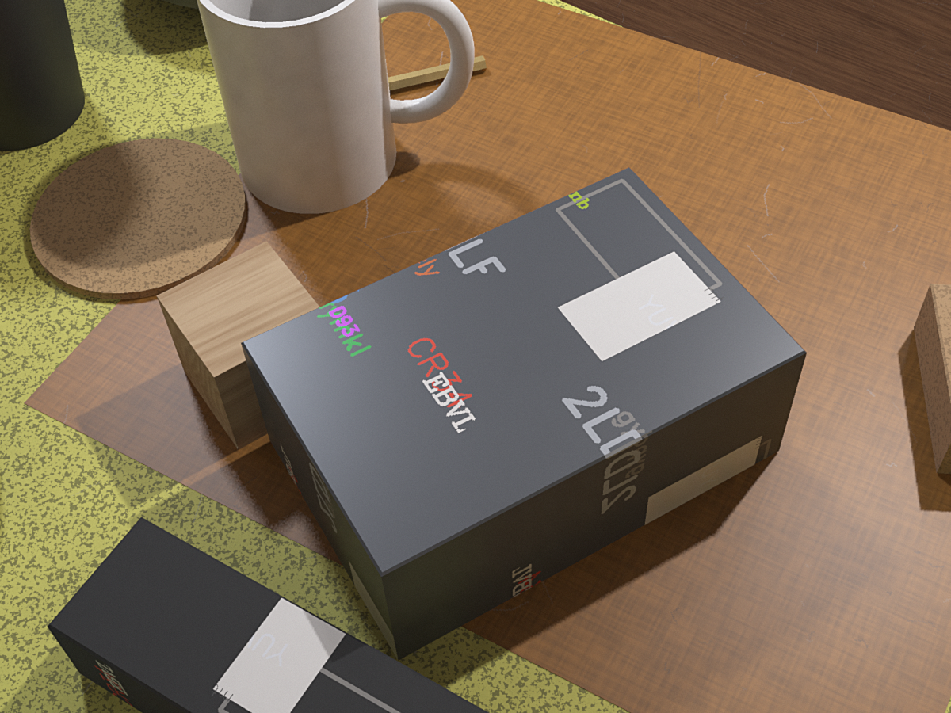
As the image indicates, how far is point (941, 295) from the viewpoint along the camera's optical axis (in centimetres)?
46.4

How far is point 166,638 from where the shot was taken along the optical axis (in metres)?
0.38

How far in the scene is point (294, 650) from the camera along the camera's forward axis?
1.238ft

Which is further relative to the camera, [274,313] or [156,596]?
[274,313]

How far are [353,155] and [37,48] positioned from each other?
0.471 ft

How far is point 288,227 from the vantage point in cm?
53.4

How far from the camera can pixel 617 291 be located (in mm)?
428

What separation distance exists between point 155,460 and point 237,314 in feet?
0.21

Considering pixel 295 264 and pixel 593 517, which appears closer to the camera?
pixel 593 517

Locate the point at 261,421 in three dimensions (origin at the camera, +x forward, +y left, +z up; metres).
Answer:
(0.463, 0.078, -0.024)

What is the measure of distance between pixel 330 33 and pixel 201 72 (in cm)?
15.0

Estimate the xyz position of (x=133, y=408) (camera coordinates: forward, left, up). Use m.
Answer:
(0.479, 0.130, -0.020)

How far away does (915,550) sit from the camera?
43.1 centimetres

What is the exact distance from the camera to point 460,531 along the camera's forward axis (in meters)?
0.37

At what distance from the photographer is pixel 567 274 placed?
433 millimetres

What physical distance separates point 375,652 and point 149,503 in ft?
0.40

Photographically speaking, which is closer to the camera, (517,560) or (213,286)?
(517,560)
